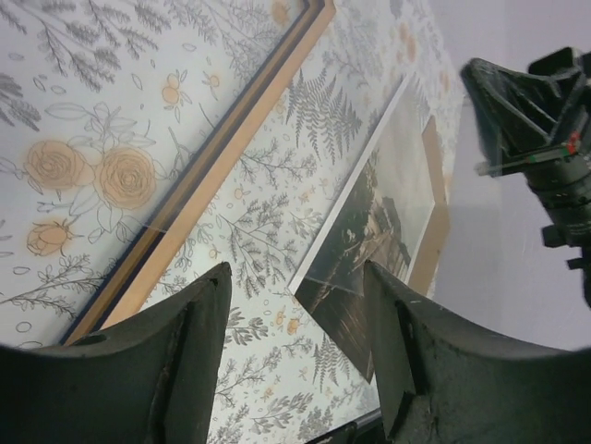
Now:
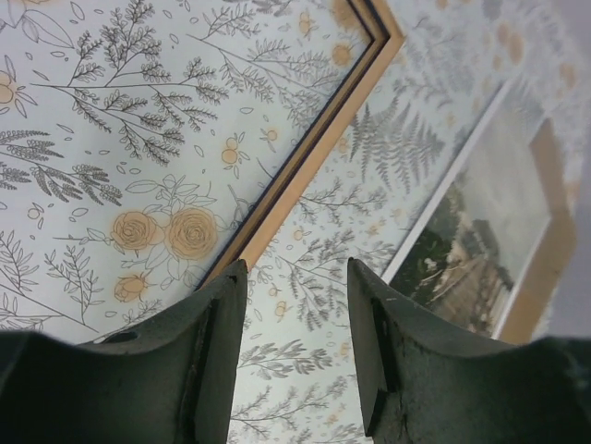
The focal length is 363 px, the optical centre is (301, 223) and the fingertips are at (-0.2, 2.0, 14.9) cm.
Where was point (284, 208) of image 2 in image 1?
[227, 164]
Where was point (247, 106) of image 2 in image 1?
[190, 43]
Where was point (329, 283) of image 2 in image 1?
[266, 248]
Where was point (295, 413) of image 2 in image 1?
[234, 388]
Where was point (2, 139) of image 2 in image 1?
out of view
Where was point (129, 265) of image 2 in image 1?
[49, 208]
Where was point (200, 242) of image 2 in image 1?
[137, 190]
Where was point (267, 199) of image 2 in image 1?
[209, 150]
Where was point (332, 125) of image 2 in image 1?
[272, 84]
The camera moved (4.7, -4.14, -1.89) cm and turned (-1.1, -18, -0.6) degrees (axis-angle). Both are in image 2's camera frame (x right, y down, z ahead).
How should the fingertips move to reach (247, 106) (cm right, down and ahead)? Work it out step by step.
In image 1: (190, 43)
Lens distortion: small
With the camera's turn undone = (190, 43) rotated by (1.1, 18, 0.6) degrees = (309, 42)
Disparity in y = 42 - 106 = -64 px
Pixels from centre = 42 - 223 = -181 px
Depth = (focal length * move down - pixels from centre * move ahead) / disparity = (363 * (-4.14) - (-181) * (-1.89)) / (-64) = (-1502.82 - 342.09) / (-64) = -1844.91 / (-64) = 28.8 cm
Right of the camera = (x - centre x) * depth / focal length = (247 - 301) * 28.8 / 363 = -4.3 cm
Down from the camera = (y - centre y) * depth / focal length = (106 - 223) * 28.8 / 363 = -9.3 cm
From the fingertips = (right, down, depth) - fingertips = (-4.3, -9.3, 28.8) - (-0.2, 2.0, 14.9) = (-4.1, -11.3, 13.9) cm
Between the fingers? no
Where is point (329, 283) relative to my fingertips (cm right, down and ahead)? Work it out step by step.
In image 1: (266, 248)
Lens distortion: small
With the camera's turn undone = (266, 248) rotated by (1.1, 18, 0.6) degrees = (381, 242)
Disparity in x = 381 - 329 = 52 px
Pixels from centre = 381 - 301 = 80 px
Depth = (focal length * move right - pixels from centre * move ahead) / disparity = (363 * 4.7 - 80 * (-1.89)) / 52 = (1706.1 - (-151.2)) / 52 = 1857.3 / 52 = 35.7 cm
Right of the camera = (x - centre x) * depth / focal length = (329 - 301) * 35.7 / 363 = 2.8 cm
Down from the camera = (y - centre y) * depth / focal length = (283 - 223) * 35.7 / 363 = 5.9 cm
From the fingertips = (right, down, depth) - fingertips = (2.8, 5.9, 35.7) - (-0.2, 2.0, 14.9) = (3.0, 3.9, 20.8) cm
Between the fingers? no
